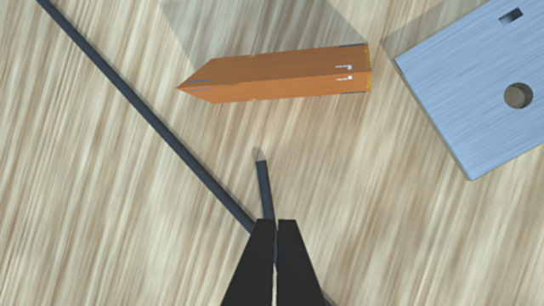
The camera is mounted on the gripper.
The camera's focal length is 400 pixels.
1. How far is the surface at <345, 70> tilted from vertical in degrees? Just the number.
31
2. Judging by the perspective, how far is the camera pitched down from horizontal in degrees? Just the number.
77
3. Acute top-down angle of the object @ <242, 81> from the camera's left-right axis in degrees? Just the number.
2
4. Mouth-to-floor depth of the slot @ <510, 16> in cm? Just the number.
0.8
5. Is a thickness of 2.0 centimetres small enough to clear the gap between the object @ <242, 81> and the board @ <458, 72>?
No
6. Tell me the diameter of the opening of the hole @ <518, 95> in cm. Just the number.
1.3
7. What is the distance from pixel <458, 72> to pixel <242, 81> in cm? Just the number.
10.9
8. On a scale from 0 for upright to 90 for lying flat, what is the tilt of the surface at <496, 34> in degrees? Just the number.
90
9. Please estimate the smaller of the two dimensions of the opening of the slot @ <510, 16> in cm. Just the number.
0.5
